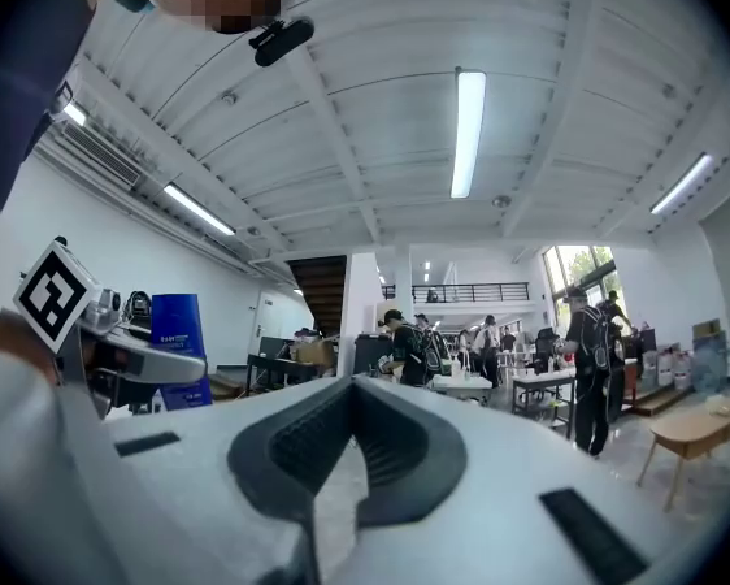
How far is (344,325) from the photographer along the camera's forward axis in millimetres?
2986

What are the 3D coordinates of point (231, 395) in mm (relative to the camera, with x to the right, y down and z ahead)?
(-2121, 1702, 2594)

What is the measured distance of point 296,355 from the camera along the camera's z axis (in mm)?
2806

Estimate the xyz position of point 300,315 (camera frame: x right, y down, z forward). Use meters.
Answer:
(-1.829, 0.661, 5.407)

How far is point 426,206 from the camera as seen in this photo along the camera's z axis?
2.32 metres

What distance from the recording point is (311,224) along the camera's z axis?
2.83 metres

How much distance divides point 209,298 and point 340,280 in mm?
2683

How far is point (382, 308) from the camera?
446.9 centimetres

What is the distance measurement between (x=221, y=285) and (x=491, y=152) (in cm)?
484.2

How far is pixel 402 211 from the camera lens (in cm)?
246.2

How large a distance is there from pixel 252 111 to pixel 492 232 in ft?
10.46

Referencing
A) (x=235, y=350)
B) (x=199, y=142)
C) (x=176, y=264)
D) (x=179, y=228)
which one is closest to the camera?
(x=199, y=142)

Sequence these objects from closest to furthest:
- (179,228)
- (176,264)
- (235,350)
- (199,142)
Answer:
(199,142), (179,228), (176,264), (235,350)

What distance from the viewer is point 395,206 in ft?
7.76

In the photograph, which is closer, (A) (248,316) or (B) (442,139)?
(B) (442,139)

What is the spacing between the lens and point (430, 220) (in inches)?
102.03

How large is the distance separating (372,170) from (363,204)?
1.292 feet

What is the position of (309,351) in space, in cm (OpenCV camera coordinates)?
(-80.4, 87.5, 276.3)

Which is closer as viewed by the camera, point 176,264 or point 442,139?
point 442,139

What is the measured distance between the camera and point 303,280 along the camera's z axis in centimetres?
410.5

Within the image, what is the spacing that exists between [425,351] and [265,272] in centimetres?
368.4

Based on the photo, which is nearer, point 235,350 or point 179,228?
point 179,228

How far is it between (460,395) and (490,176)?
2344 millimetres
